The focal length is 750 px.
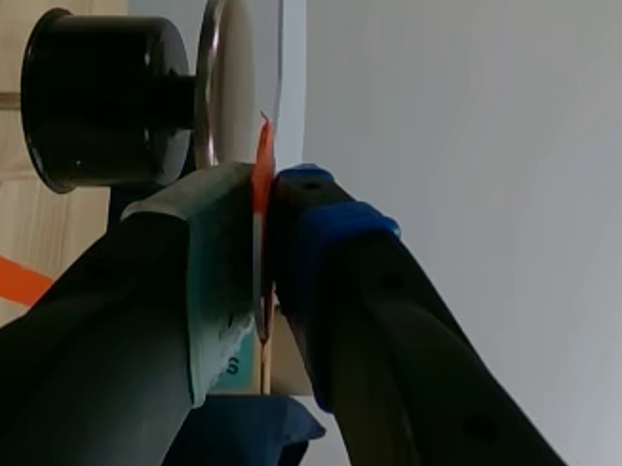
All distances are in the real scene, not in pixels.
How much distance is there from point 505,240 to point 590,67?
215mm

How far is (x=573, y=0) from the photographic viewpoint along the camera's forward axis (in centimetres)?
75.1

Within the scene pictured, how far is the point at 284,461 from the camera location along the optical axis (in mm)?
721

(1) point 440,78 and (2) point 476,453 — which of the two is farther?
(1) point 440,78

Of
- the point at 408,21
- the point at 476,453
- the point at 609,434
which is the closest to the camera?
the point at 476,453

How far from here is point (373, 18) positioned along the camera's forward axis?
0.753 metres

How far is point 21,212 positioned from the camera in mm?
409

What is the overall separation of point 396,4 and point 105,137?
0.651 metres

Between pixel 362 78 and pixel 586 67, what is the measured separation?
24.2 cm

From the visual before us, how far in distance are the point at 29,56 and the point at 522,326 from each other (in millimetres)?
828

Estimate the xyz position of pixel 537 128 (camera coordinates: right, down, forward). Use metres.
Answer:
(0.248, -0.115, 0.802)

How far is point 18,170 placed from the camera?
0.540 ft

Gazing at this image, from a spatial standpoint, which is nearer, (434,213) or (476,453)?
(476,453)

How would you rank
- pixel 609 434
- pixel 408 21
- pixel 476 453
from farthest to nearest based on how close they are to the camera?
pixel 609 434 → pixel 408 21 → pixel 476 453

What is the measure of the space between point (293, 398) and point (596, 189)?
0.431 meters

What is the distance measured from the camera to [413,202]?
833 millimetres

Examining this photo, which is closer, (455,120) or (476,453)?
(476,453)

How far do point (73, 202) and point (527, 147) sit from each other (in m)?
0.517

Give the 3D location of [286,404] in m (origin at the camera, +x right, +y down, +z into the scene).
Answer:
(-0.019, 0.137, 0.613)

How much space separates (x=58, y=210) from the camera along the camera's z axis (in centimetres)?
45.6

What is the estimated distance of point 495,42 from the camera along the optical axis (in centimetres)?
76.6

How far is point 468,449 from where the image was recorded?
0.065 metres

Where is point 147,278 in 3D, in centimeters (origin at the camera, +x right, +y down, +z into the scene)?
(-1.9, 0.5, 8.8)
